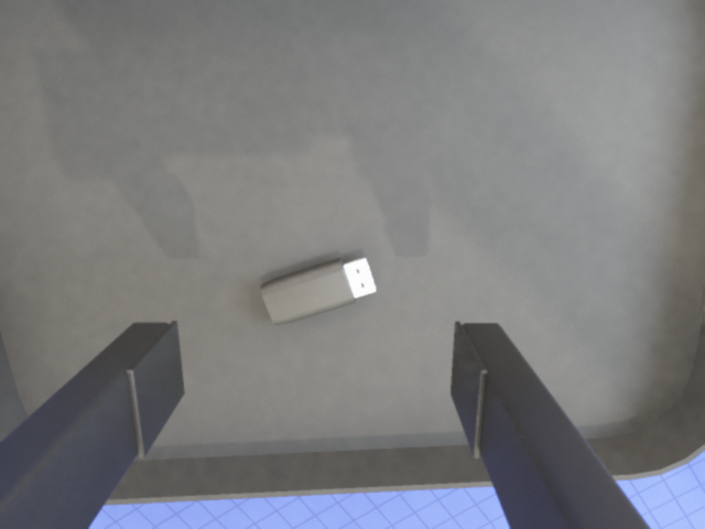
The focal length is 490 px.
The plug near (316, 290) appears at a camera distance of 19 centimeters.
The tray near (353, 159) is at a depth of 18 centimeters.
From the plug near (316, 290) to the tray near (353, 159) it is 5 centimeters.
